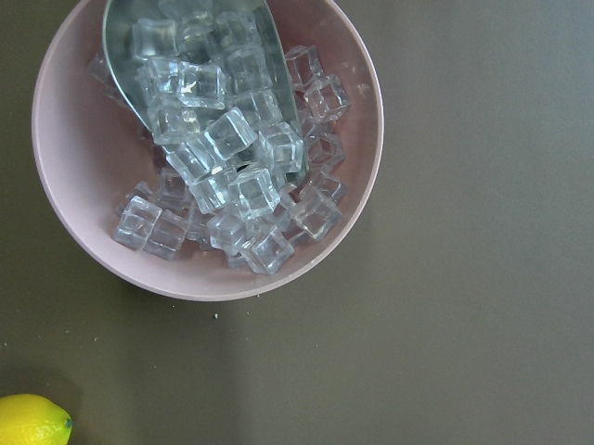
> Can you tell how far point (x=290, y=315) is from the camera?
0.346 meters
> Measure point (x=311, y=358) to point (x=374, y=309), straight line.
0.065 meters
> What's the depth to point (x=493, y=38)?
0.340 meters
